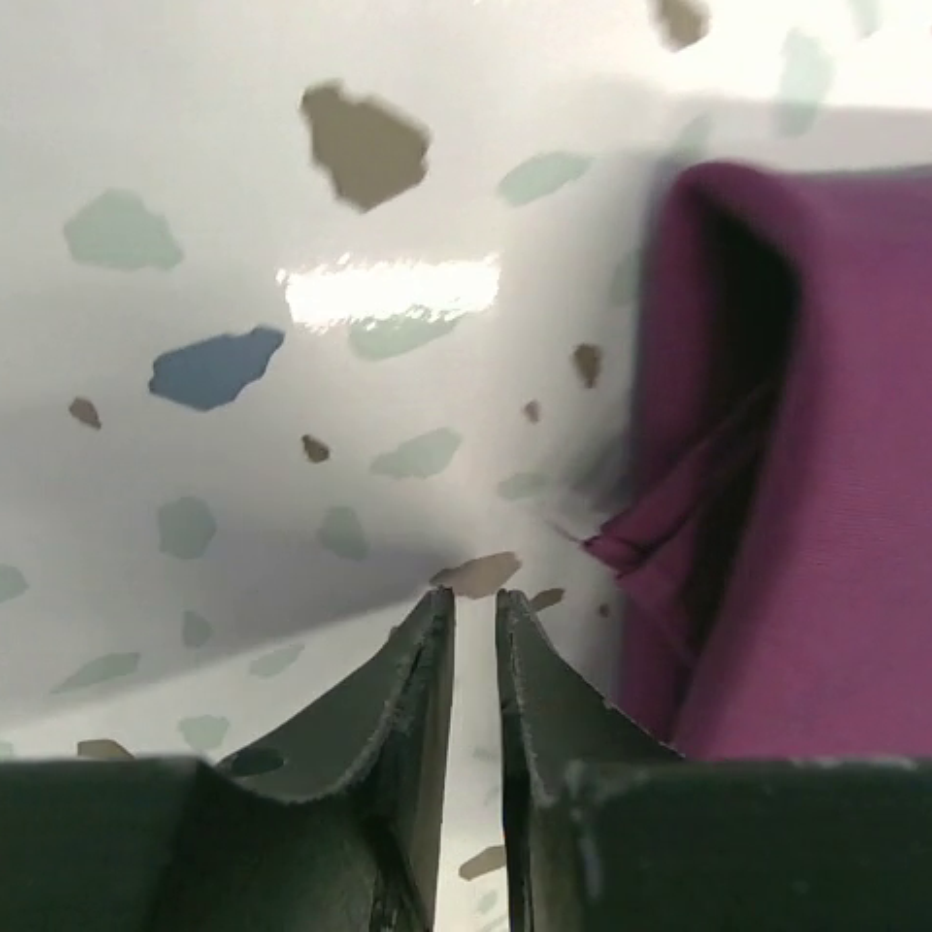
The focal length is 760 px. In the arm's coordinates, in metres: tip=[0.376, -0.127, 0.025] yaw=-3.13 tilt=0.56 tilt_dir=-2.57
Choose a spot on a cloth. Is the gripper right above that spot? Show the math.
Cloth: pixel (866, 552)
Spot straight below the gripper: (455, 567)
Error right in the image ≈ 0.055 m
Error up in the image ≈ 0.019 m
Image right, in the arm's axes = (cos(yaw), sin(yaw)) = (cos(-3.13), sin(-3.13)) = (-1.000, -0.012)
Image up, in the arm's axes = (-sin(yaw), cos(yaw)) = (0.012, -1.000)
Move = error right * image right + error up * image up = 0.055 * (-1.000, -0.012) + 0.019 * (0.012, -1.000) = (-0.055, -0.020) m
Goal = tip + move = (0.376, -0.127) + (-0.055, -0.020) = (0.321, -0.147) m
Distance to move = sqrt((-0.055)^2 + (-0.020)^2) = 0.059 m
Lined up (within 0.02 m)? 0.059 >= 0.02, so no
